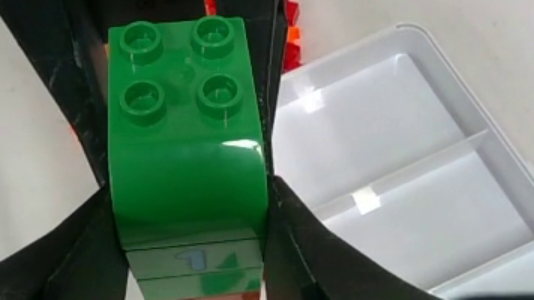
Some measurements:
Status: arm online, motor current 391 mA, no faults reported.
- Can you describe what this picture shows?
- A black gripper is around a green toy building block with round studs, next to a white divided tray and some red and orange pieces on a pale surface.
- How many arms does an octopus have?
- An octopus has eight arms.
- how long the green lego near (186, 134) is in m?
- 0.05 m
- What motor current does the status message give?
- The motor current is given as 391 mA.
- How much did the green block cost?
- I can't tell the block's price from the photo.
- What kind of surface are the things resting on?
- They are on a plain, pale, whitish surface.
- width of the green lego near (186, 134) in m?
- 0.03 m
